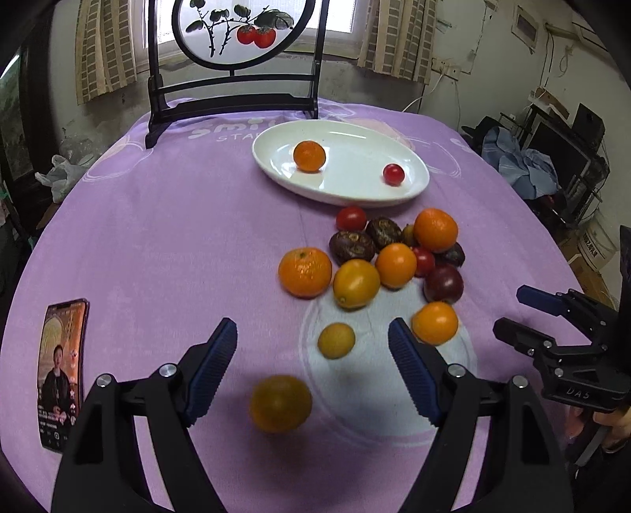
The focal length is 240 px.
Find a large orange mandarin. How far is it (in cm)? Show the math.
Pixel: (305, 271)
Edges: (278, 272), (332, 272)
Apparent size = 332 - 278 = 54 px
Physical size ≈ 4.3 cm
Depth = focal length × physical size / apparent size = 240 × 4.3 / 54 = 19.1 cm
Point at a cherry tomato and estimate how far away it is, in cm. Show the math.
Pixel: (351, 218)
Edges: (336, 218), (366, 218)
Apparent size = 366 - 336 = 30 px
Physical size ≈ 3.1 cm
Depth = focal length × physical size / apparent size = 240 × 3.1 / 30 = 24.8 cm
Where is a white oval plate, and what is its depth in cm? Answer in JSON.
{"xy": [358, 152], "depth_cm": 37.7}
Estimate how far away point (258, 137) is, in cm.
31.8
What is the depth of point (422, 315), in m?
0.176
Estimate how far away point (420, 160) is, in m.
0.331
